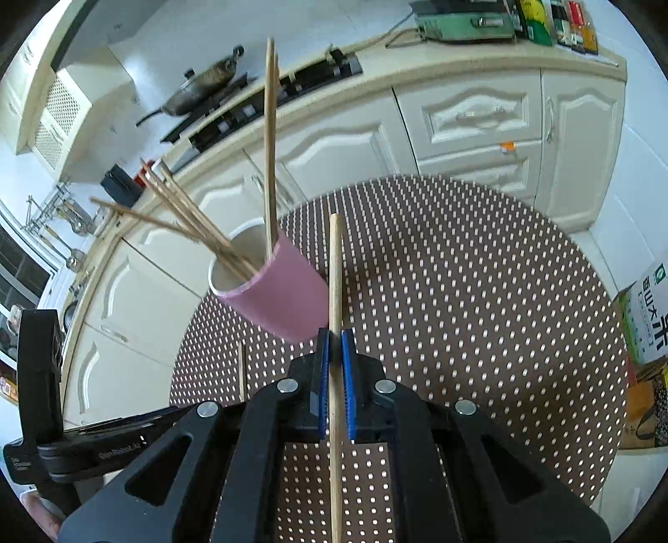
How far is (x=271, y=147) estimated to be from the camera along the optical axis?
0.16m

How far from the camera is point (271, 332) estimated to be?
244 mm

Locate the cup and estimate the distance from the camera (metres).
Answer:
(279,296), 0.202 metres

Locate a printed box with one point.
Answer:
(643, 313)

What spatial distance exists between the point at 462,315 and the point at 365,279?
0.11 metres

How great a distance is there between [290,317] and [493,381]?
0.18 meters

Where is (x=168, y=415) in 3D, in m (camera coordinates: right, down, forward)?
(-0.106, 0.092, 0.121)

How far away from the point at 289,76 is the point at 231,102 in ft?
0.59

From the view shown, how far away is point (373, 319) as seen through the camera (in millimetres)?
242

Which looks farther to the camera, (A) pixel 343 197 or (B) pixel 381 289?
(A) pixel 343 197

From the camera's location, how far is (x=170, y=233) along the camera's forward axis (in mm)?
848

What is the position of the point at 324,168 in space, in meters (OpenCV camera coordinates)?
(-0.024, -0.270, 0.636)

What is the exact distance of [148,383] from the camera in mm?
838

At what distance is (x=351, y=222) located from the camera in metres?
0.33

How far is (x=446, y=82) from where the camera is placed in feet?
1.34

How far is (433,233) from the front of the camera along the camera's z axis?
0.27 m

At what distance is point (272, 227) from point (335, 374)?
12.2 cm

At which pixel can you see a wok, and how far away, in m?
[205, 84], 0.567 m

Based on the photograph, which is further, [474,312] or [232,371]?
[232,371]

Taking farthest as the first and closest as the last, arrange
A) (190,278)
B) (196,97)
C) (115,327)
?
(190,278), (115,327), (196,97)
